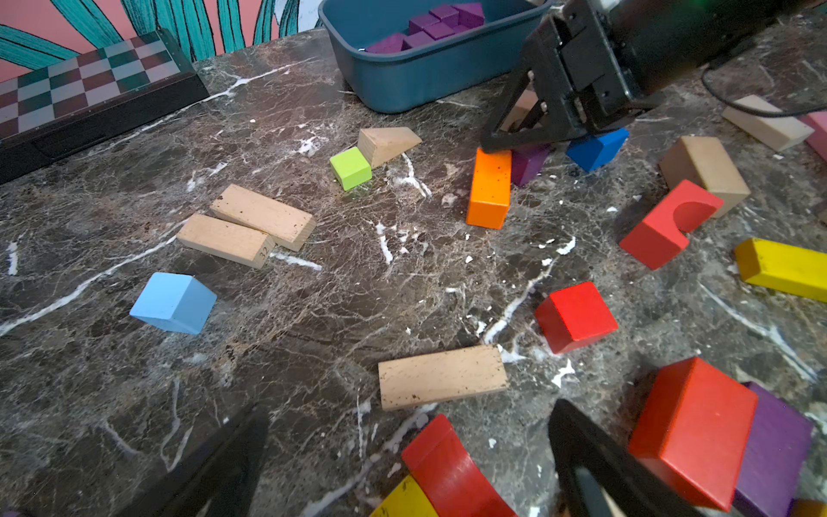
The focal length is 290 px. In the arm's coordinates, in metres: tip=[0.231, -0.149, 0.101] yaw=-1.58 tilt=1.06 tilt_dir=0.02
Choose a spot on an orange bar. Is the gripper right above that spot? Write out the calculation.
Orange bar: at (489, 190)
Going straight down, the gripper lands at: (413, 435)
Gap right in the image ≈ 0.063 m
Gap up in the image ≈ 0.152 m
Image right, in the arm's axes = (cos(yaw), sin(yaw)) = (cos(-1.58), sin(-1.58)) = (-0.009, -1.000)
Image up, in the arm's axes = (-sin(yaw), cos(yaw)) = (1.000, -0.009)
Move = gap right × image right + gap up × image up = 0.063 × (-0.009, -1.000) + 0.152 × (1.000, -0.009) = (0.151, -0.064) m
Goal = tip + move = (0.231, -0.149) + (0.151, -0.064) = (0.382, -0.213) m
Length of the move = √(0.151² + (-0.064)²) = 0.164 m
Lined up (within 0.02 m)? 0.164 ≥ 0.02, so no
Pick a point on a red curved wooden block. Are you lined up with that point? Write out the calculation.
Red curved wooden block: at (446, 466)
Going straight down, the gripper lands at: (413, 435)
Gap right in the image ≈ 0.018 m
Gap up in the image ≈ -0.014 m
Image right, in the arm's axes = (cos(yaw), sin(yaw)) = (cos(-1.58), sin(-1.58)) = (-0.009, -1.000)
Image up, in the arm's axes = (-sin(yaw), cos(yaw)) = (1.000, -0.009)
Move = gap right × image right + gap up × image up = 0.018 × (-0.009, -1.000) + (-0.014) × (1.000, -0.009) = (-0.014, -0.018) m
Goal = tip + move = (0.231, -0.149) + (-0.014, -0.018) = (0.217, -0.167) m
Length of the move = √((-0.014)² + (-0.018)²) = 0.023 m
Lined up (within 0.02 m)? 0.023 ≥ 0.02, so no
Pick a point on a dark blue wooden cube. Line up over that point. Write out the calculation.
Dark blue wooden cube: at (595, 147)
Going straight down, the gripper lands at: (413, 435)
Gap right in the image ≈ 0.161 m
Gap up in the image ≈ 0.197 m
Image right, in the arm's axes = (cos(yaw), sin(yaw)) = (cos(-1.58), sin(-1.58)) = (-0.009, -1.000)
Image up, in the arm's axes = (-sin(yaw), cos(yaw)) = (1.000, -0.009)
Move = gap right × image right + gap up × image up = 0.161 × (-0.009, -1.000) + 0.197 × (1.000, -0.009) = (0.196, -0.163) m
Goal = tip + move = (0.231, -0.149) + (0.196, -0.163) = (0.427, -0.312) m
Length of the move = √(0.196² + (-0.163)²) = 0.255 m
Already lined up (within 0.02 m)? 0.255 ≥ 0.02, so no
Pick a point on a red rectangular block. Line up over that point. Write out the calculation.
Red rectangular block: at (694, 429)
Going straight down, the gripper lands at: (413, 435)
Gap right in the image ≈ 0.138 m
Gap up in the image ≈ 0.000 m
Image right, in the arm's axes = (cos(yaw), sin(yaw)) = (cos(-1.58), sin(-1.58)) = (-0.009, -1.000)
Image up, in the arm's axes = (-sin(yaw), cos(yaw)) = (1.000, -0.009)
Move = gap right × image right + gap up × image up = 0.138 × (-0.009, -1.000) + 0.000 × (1.000, -0.009) = (-0.001, -0.138) m
Goal = tip + move = (0.231, -0.149) + (-0.001, -0.138) = (0.230, -0.287) m
Length of the move = √((-0.001)² + (-0.138)²) = 0.138 m
Already lined up (within 0.02 m)? 0.138 ≥ 0.02, so no
